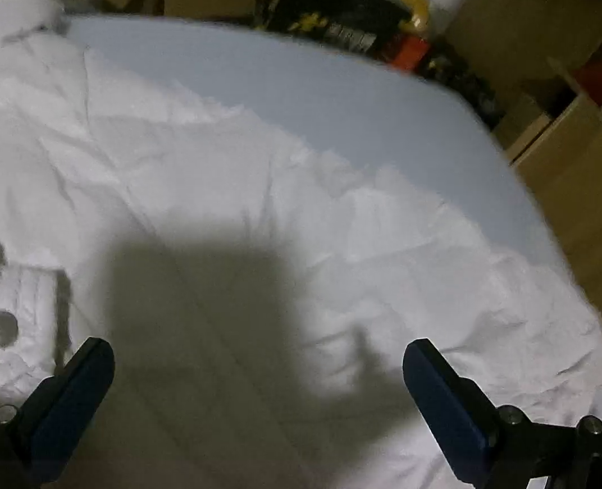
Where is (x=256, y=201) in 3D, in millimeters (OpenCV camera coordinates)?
(-25, -24, 189)

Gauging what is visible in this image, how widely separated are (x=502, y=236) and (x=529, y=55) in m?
1.717

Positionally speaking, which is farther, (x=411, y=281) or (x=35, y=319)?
(x=411, y=281)

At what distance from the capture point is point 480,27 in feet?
5.078

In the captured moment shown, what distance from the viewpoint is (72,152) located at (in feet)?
0.501

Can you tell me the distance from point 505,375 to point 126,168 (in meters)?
0.291

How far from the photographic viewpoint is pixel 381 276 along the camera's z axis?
0.194 meters

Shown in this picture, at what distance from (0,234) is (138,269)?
7.4cm

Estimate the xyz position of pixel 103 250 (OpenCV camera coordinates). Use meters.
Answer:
(-0.091, 0.003, 0.140)

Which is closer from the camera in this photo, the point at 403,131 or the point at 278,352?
the point at 278,352

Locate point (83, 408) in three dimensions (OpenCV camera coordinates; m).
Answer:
(-0.057, 0.045, 0.071)

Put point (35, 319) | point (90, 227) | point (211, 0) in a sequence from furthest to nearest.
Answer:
point (211, 0) → point (90, 227) → point (35, 319)

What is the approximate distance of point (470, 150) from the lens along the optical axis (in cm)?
45.4

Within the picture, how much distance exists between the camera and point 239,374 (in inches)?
5.68

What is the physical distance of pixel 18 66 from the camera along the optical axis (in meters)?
0.152

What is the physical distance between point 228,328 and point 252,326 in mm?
12

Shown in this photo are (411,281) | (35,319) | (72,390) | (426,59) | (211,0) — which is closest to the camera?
(72,390)

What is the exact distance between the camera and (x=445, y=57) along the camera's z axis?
1496mm

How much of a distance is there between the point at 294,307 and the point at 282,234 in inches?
1.61

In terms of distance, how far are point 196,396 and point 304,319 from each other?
0.207ft

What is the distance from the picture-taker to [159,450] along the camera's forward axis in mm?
116

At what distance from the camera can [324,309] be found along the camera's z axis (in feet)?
0.556

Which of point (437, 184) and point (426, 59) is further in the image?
point (426, 59)
